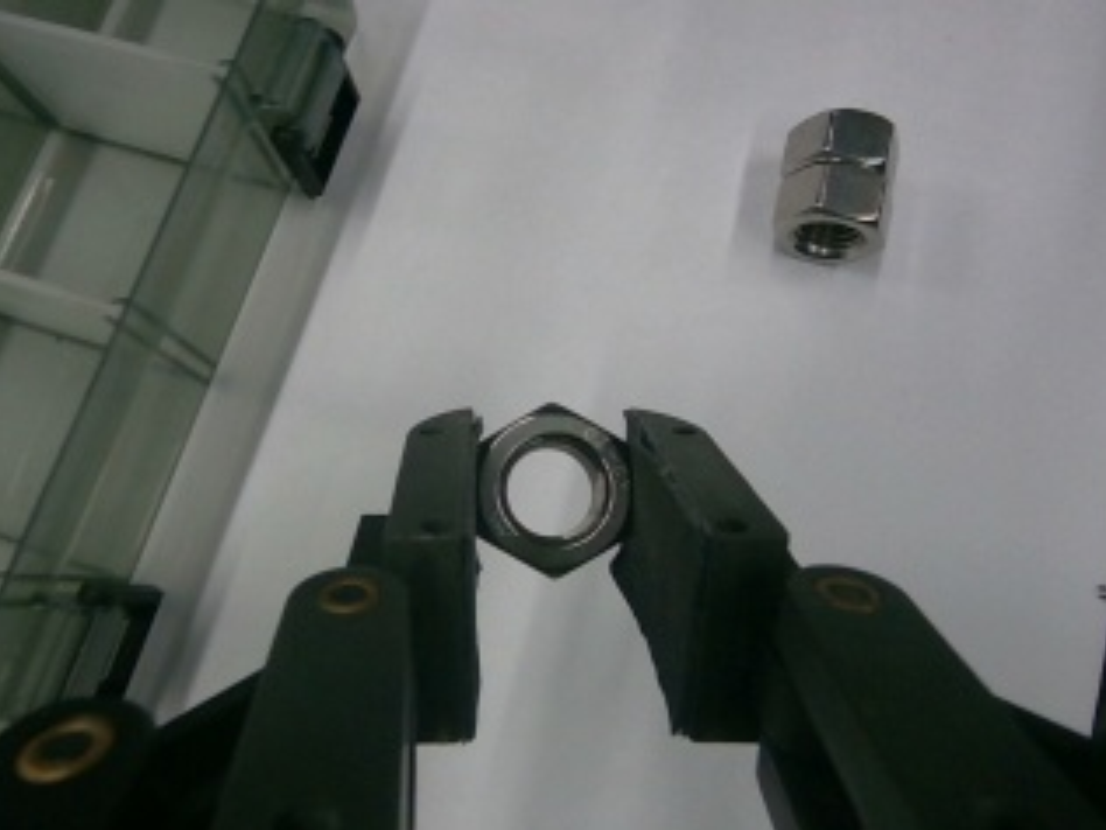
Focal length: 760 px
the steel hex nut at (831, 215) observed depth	15.1 cm
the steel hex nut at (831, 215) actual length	3.1 cm
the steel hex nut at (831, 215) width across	2.0 cm
